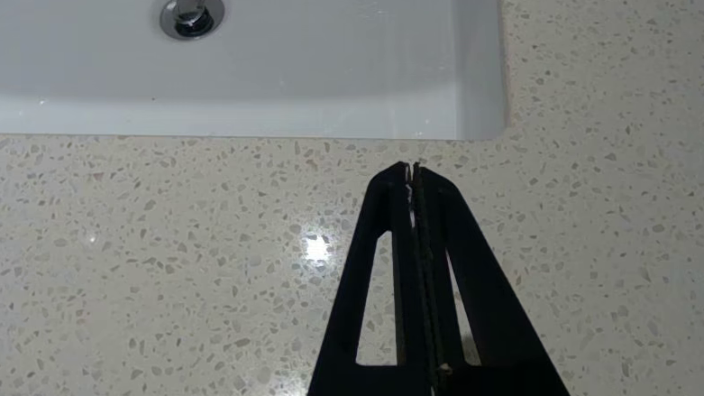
Question: what is distance between pixel 8,78 and pixel 401,38
In cm, please. Round it.
Answer: 31 centimeters

Question: How far does the counter at pixel 60,258 lie from the point of view of this shot in cm? Round it.
Answer: 24 centimeters

Question: How far does pixel 671,176 lie from the point of view of this shot in cm? Round it.
Answer: 23 centimeters

Question: What distance separates pixel 603,374 from the camera in cm? Round it.
Answer: 20 centimeters

Question: What is the distance between the camera and pixel 8,78 in cm? Round it.
Answer: 47 centimeters

Question: Say the depth of pixel 401,38. In cm, please. Round it.
Answer: 44 centimeters

Question: Tell me the distance between pixel 213,259 and the counter at pixel 60,258. In cm, please. Round it.
Answer: 6 centimeters

Question: Please estimate how far pixel 250,289 lies from pixel 671,176. In cm, please. Round it.
Answer: 18 centimeters

